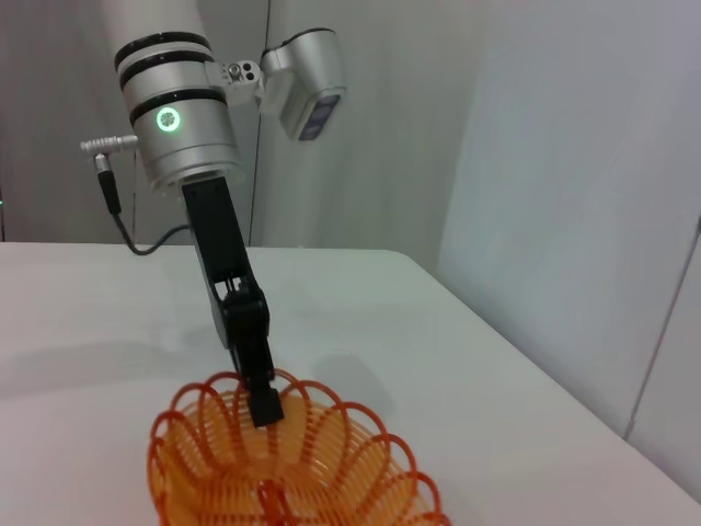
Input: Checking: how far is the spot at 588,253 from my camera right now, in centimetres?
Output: 64.6 cm.
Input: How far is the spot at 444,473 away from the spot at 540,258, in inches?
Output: 12.1 in.
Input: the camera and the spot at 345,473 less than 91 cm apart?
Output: Yes.
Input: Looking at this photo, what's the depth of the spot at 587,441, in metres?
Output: 0.561 m.
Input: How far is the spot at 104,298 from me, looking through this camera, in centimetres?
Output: 64.4 cm.
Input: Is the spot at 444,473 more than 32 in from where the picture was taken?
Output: No.
